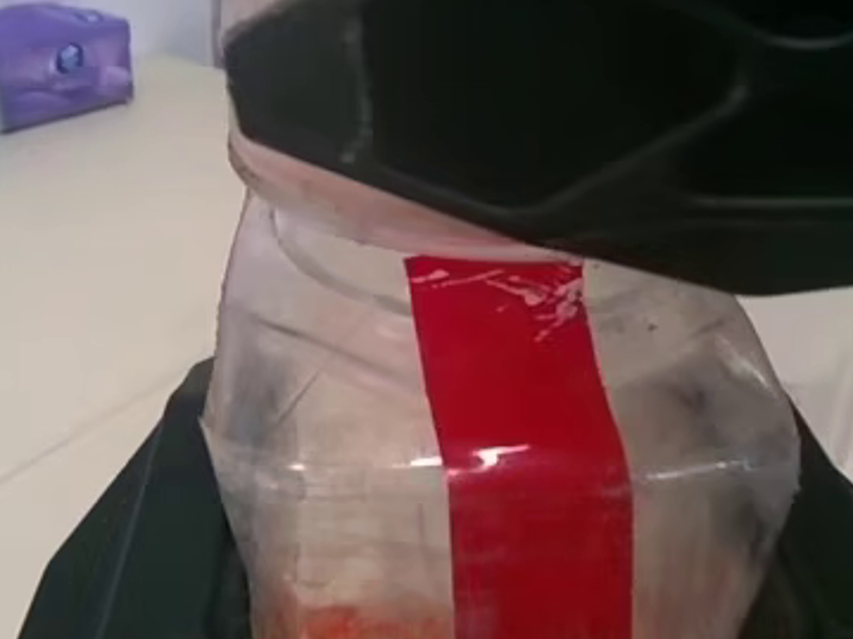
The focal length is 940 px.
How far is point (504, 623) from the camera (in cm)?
6.1
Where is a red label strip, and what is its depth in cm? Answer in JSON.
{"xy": [533, 459], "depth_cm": 5.7}
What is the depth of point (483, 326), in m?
0.062
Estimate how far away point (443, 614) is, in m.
0.061
